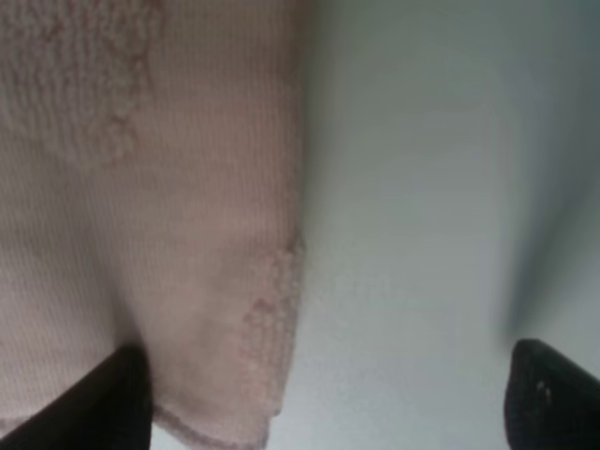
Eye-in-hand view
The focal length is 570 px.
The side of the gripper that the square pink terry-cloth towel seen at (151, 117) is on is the left.
